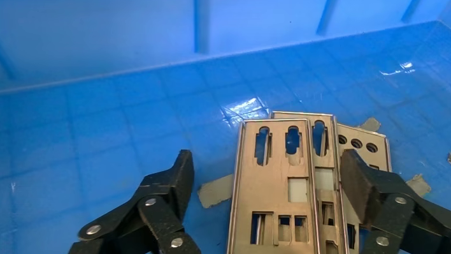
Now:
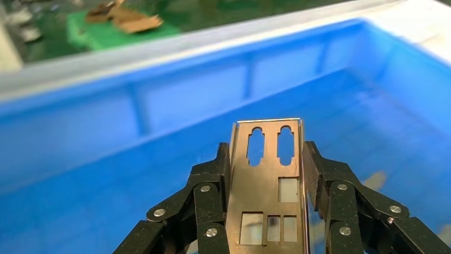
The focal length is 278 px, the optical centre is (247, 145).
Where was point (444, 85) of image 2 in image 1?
out of view
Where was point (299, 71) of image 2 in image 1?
[384, 12]
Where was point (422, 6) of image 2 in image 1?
out of view
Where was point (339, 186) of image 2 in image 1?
on the gripper
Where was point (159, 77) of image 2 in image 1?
out of view
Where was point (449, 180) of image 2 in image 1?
out of view
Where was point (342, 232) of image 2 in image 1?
on the gripper
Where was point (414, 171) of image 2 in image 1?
out of view
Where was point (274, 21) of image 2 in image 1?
out of view
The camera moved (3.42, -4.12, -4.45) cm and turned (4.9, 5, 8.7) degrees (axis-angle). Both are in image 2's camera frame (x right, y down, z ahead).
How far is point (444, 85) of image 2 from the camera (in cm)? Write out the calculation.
Same point in image 1: out of view, so can't triangulate
Depth ≈ 31.7 cm
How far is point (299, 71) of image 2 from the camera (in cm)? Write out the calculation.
Same point in image 1: (384, 12)
Lens distortion: small
Without the rotation = (384, 12) rotated by (-4.9, -5, -8.7) degrees = (333, 28)
Parallax in y = 28 - 71 = -43 px
Pixels from centre = 28 - 145 = -117 px
Depth = (focal length × move down - pixels from centre × move ahead) / parallax = (278 × (-4.12) - (-117) × (-4.45)) / (-43) = (-1145.36 - 520.65) / (-43) = -1666.01 / (-43) = 38.7 cm
